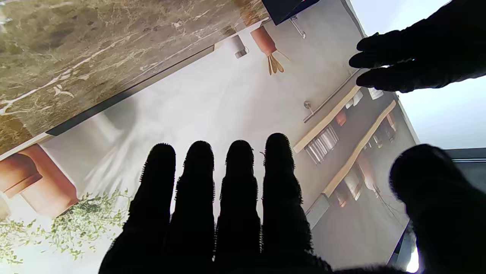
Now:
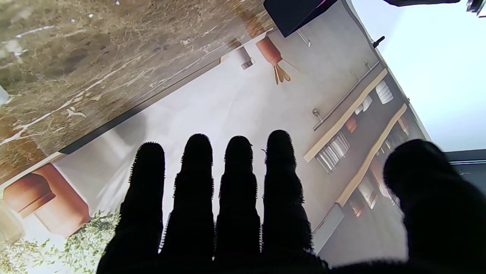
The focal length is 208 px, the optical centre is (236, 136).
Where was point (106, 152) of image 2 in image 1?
[94, 134]
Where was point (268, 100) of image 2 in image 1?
[261, 90]
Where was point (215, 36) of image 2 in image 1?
[208, 21]
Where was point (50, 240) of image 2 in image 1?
[36, 220]
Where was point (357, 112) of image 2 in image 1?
[347, 106]
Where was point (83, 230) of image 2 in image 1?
[71, 211]
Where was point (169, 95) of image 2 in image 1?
[160, 81]
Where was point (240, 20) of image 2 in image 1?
[234, 6]
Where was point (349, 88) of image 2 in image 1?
[341, 82]
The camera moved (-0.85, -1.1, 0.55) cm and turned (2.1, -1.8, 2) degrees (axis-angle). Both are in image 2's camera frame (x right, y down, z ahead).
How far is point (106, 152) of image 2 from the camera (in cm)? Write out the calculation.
Same point in image 1: (94, 134)
Lens distortion: small
With the camera's turn undone = (94, 134) rotated by (-2.1, 1.8, -2) degrees = (103, 146)
Disparity in y = 146 - 152 = -6 px, too small to triangulate
Estimated depth ≈ 50.4 cm
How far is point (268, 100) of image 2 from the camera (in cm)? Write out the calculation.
Same point in image 1: (261, 90)
Lens distortion: small
With the camera's turn undone = (261, 90) rotated by (-2.1, 1.8, -2) degrees = (266, 97)
Disparity in y = 97 - 100 = -3 px, too small to triangulate
Estimated depth ≈ 72.1 cm
